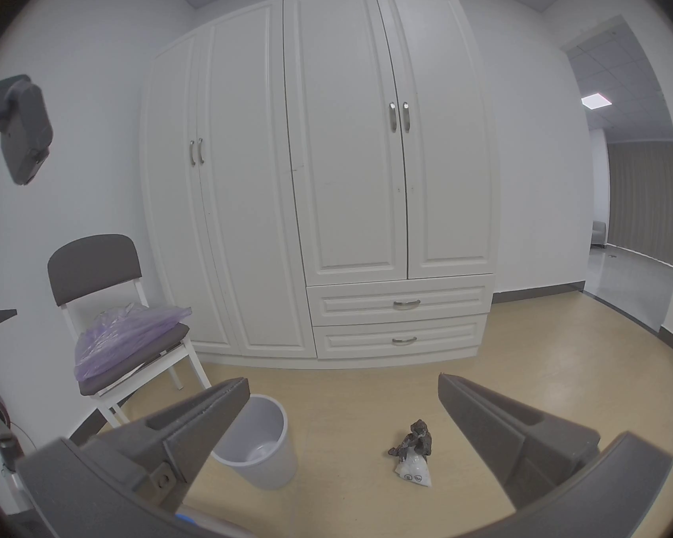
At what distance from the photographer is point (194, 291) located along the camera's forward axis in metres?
0.87

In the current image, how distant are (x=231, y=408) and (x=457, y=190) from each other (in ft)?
2.78

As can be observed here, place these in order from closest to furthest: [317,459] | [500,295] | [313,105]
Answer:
1. [317,459]
2. [313,105]
3. [500,295]

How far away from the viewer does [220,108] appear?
635 mm

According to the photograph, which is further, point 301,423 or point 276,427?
point 301,423

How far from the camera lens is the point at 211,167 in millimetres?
705

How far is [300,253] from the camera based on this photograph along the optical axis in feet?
2.55

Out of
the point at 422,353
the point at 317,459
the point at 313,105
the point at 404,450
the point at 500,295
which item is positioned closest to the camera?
the point at 404,450

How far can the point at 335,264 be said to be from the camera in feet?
2.56

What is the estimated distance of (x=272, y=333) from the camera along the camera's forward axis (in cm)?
89.3

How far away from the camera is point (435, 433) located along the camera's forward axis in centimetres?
54.0

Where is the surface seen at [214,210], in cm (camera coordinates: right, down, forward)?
(-49.7, -24.2, 75.3)

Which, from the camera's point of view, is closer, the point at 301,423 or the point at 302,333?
the point at 301,423

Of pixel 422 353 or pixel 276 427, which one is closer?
pixel 276 427

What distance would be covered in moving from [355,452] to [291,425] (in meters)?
0.26

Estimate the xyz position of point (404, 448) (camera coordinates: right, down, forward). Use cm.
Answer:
(19.4, 50.8, 44.3)

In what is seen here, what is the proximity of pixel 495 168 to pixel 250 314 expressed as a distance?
3.913ft

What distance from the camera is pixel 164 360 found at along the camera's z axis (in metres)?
0.47

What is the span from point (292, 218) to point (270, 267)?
8.59 inches

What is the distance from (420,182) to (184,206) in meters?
0.97

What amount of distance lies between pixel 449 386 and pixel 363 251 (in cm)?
69.3

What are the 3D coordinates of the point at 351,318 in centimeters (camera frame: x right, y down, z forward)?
(6.4, 20.4, 83.3)

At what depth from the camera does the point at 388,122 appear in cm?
62.3
